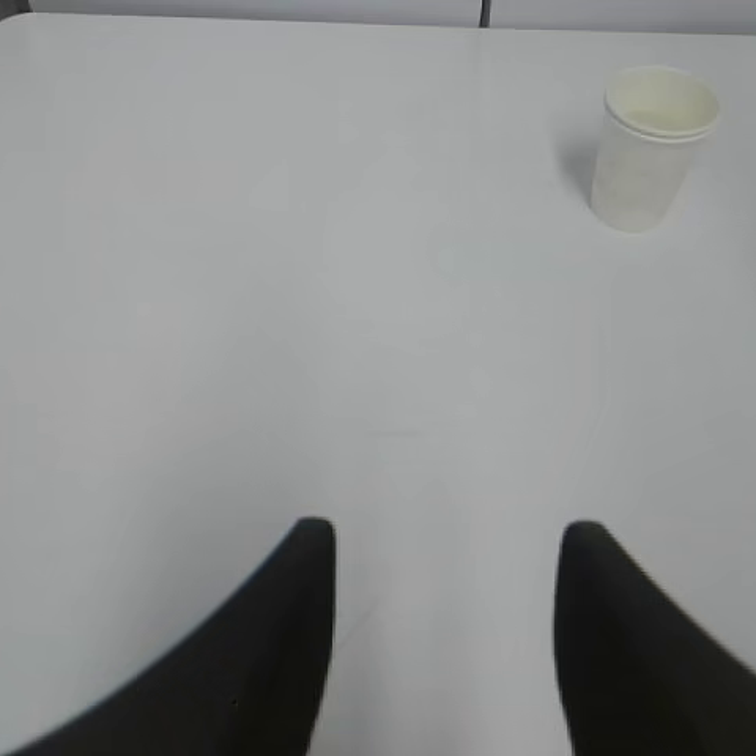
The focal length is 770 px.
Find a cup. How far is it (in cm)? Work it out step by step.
Location: (662, 111)
Endpoints: (605, 124), (687, 170)
Size in pixels = sqrt((687 - 605)^2 + (170 - 124)^2) = 94 px
Actual size ≈ 5.8 cm
Depth = focal length * actual size / size in pixels = 770 * 5.8 / 94 = 47.5 cm
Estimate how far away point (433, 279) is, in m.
0.480
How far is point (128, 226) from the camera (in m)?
0.493
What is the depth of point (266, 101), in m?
0.587
